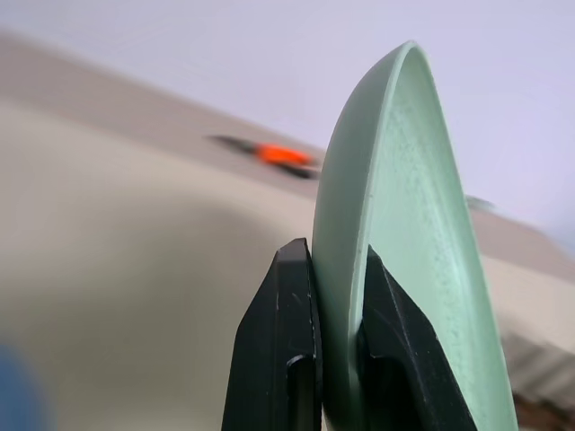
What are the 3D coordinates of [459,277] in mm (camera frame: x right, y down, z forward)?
(109, 39, 223)

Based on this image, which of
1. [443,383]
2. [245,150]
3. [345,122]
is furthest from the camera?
[245,150]

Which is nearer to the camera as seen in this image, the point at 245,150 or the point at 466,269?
the point at 466,269

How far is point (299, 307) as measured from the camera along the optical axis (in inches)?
2.57

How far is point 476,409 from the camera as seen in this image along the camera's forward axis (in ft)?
0.641

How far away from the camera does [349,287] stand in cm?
6.5

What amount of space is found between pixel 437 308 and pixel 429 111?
109 millimetres

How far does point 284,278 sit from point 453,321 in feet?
0.571

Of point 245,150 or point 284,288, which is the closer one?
point 284,288

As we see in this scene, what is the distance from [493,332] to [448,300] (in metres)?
0.045

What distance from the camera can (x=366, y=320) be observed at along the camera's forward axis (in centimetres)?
6.3

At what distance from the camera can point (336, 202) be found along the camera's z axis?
0.072 meters

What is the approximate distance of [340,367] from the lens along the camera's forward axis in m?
0.063

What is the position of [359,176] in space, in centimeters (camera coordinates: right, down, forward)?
(1.4, -0.8, 6.9)

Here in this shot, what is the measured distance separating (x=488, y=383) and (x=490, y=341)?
0.085 ft

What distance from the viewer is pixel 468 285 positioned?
8.85 inches

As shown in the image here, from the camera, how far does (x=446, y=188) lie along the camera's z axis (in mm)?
212

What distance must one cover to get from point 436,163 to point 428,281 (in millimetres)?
67

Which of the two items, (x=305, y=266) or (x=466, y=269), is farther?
(x=466, y=269)

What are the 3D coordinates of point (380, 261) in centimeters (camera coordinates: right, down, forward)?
(1.9, 0.9, 7.3)

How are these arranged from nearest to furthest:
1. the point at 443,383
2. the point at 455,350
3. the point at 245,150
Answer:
the point at 443,383 < the point at 455,350 < the point at 245,150

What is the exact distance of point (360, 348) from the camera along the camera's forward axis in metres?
0.061

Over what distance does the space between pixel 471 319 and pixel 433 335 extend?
183 millimetres
